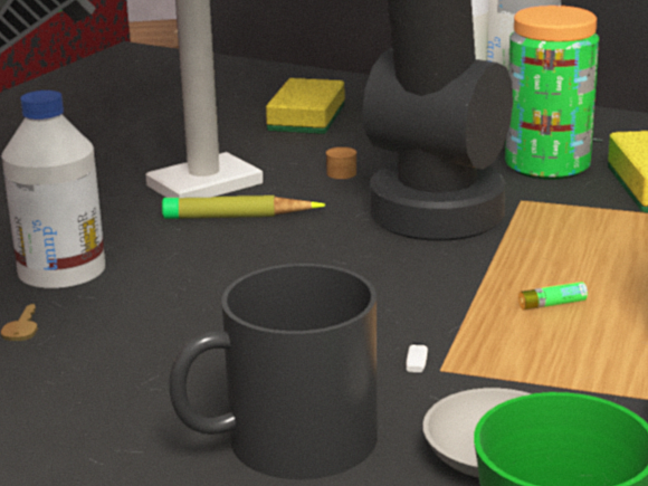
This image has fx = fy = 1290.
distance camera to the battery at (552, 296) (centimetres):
94.8
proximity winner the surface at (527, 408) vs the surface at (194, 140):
surface at (527, 408)
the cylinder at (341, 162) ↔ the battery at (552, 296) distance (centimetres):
31.1
